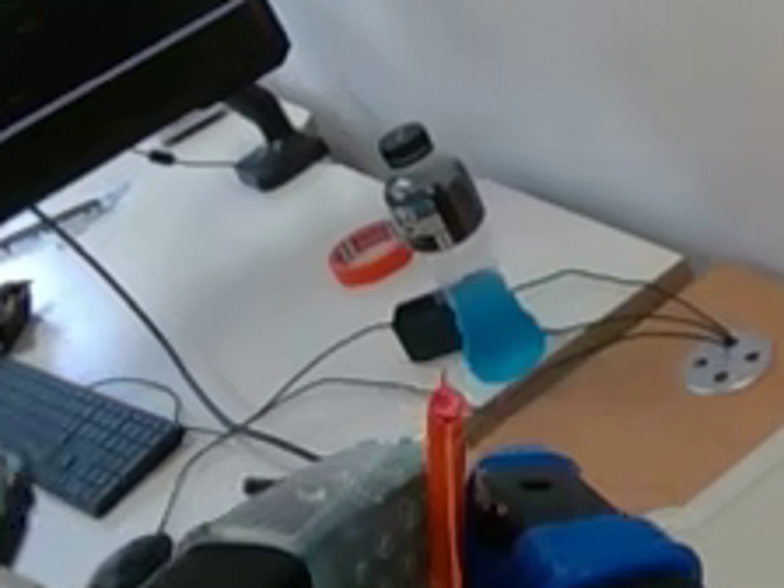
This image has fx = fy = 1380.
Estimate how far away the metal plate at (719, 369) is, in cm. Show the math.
Real span ~ 7.4 cm
Edge pixels: (684, 380), (773, 347)
Apparent span = sqrt((773 - 684)**2 + (380 - 347)**2) = 95 px
Depth = focal length * real span / apparent span = 1380 * 7.4 / 95 = 107.5 cm
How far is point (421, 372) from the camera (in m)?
1.21
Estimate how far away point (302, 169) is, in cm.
167.1
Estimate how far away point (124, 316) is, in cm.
152.3
